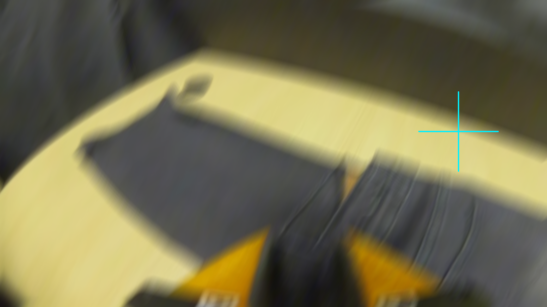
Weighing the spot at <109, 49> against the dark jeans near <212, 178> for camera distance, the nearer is the dark jeans near <212, 178>.
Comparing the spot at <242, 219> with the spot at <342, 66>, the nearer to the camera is the spot at <242, 219>.
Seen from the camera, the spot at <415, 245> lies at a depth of 16.9 cm.
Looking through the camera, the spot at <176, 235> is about 20.5 cm away.
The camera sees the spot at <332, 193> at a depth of 22.7 cm.
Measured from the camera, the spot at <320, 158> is 28.3 cm away.
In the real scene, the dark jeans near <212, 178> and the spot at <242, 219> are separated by 6.7 cm, point to point.
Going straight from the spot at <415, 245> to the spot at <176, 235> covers 21.4 cm.
